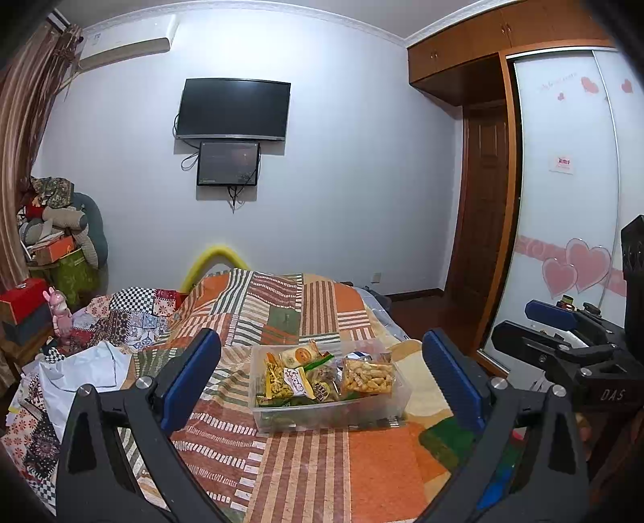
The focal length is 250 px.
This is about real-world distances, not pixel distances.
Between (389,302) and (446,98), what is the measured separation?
2.002 meters

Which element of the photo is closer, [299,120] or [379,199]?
[299,120]

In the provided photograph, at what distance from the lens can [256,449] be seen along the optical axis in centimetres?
27.8

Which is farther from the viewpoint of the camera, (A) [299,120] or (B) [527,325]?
(A) [299,120]

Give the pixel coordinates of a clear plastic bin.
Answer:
(334, 414)

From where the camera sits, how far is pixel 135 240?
4.371ft

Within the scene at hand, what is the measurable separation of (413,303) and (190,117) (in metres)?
2.401

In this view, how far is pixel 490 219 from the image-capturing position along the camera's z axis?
1778mm

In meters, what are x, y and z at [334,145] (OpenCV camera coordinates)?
(0.082, -0.828, 1.658)

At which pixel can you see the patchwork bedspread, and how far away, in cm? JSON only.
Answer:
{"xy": [306, 463], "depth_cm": 26.3}

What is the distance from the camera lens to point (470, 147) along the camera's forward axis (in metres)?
1.897

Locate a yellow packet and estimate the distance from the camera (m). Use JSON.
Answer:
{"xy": [276, 378], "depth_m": 0.330}

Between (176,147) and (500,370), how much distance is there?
8.037 ft

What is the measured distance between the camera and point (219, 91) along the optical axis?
1.218 meters

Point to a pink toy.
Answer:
[60, 318]

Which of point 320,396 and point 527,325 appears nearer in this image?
point 320,396

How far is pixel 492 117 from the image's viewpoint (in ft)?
5.118

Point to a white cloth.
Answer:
(81,374)

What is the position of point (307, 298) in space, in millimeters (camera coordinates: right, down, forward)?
(-55, 137, 886)

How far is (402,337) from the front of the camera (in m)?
0.788

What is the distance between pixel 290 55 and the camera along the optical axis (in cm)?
133.3

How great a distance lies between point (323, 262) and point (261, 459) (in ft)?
5.439
